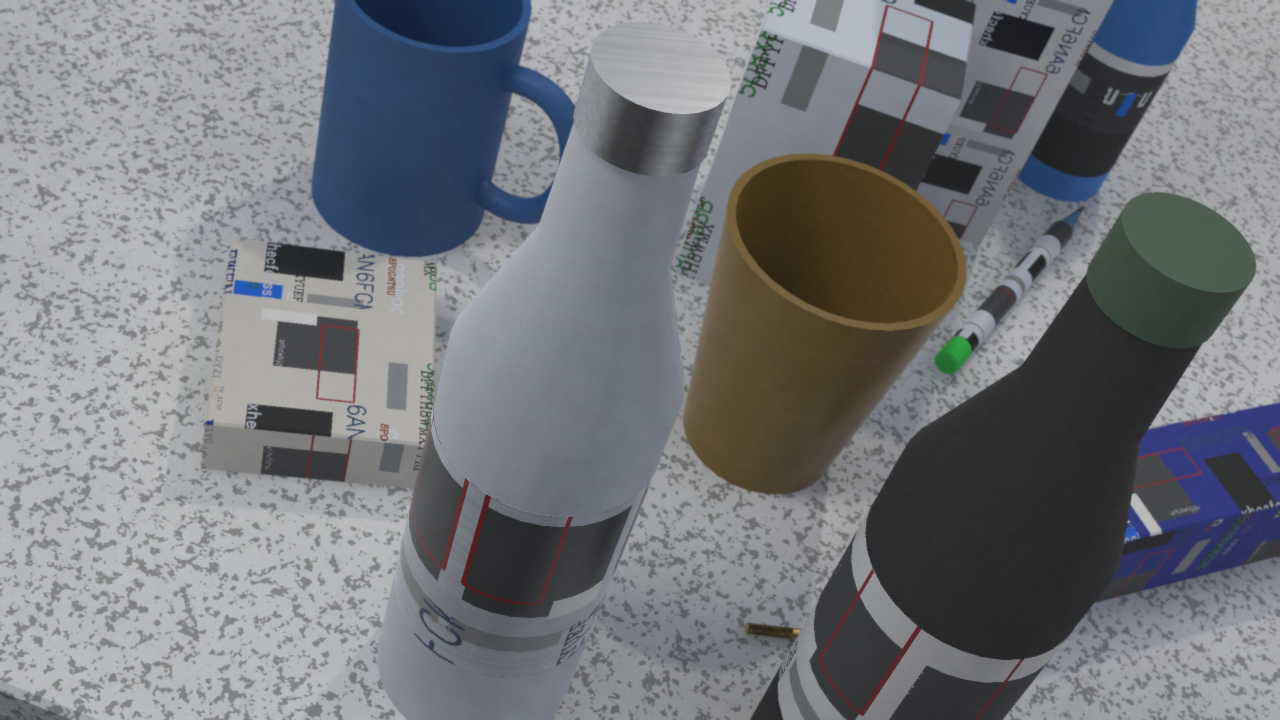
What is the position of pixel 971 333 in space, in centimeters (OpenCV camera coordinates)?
(13.2, -1.1, 64.3)

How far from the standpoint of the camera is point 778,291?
49.7 cm

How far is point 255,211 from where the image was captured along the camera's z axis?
60.6 cm

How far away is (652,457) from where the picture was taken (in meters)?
0.399

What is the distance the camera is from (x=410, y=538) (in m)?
0.439

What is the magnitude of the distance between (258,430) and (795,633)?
0.185 m

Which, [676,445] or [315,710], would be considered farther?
[676,445]

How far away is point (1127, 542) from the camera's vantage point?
0.544 metres

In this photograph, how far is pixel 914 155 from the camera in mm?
575

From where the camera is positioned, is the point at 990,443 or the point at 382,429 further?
the point at 382,429

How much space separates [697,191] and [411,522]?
0.279 m

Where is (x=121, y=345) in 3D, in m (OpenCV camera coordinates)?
(-0.176, -0.005, 0.548)

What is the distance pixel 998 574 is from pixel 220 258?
1.064ft

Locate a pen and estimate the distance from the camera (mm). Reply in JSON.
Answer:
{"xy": [1005, 295], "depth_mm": 664}

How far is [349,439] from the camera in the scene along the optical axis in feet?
1.691

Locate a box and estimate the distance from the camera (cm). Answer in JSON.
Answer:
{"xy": [322, 365], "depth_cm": 53.2}

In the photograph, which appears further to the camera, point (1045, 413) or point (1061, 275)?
point (1061, 275)

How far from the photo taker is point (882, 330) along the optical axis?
0.496 m

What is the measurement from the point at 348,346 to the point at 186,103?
0.521 ft
